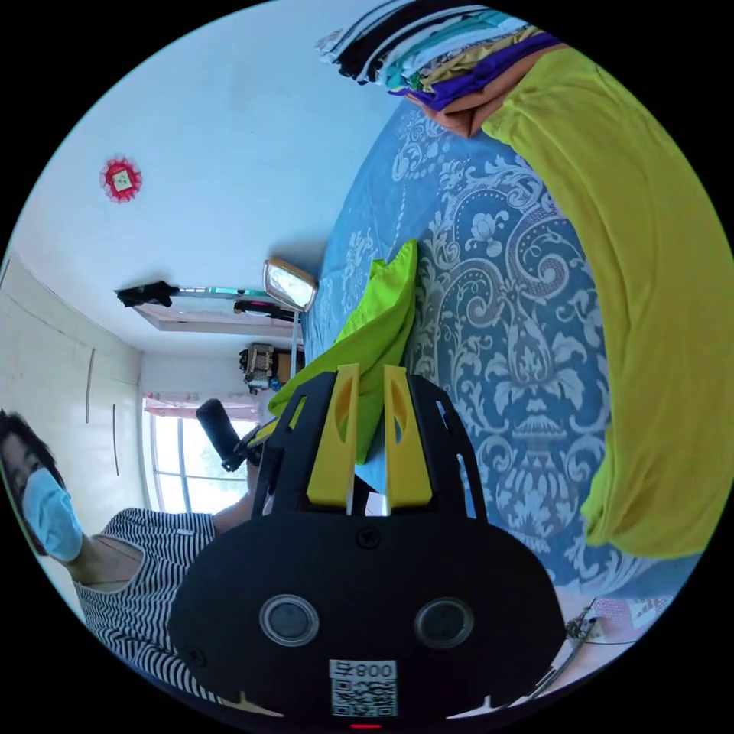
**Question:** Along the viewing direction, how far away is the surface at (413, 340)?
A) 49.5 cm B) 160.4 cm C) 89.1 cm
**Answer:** A)

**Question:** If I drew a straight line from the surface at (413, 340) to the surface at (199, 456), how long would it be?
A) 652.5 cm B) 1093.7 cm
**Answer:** A)

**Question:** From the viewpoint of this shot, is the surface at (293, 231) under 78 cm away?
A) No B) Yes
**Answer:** A)

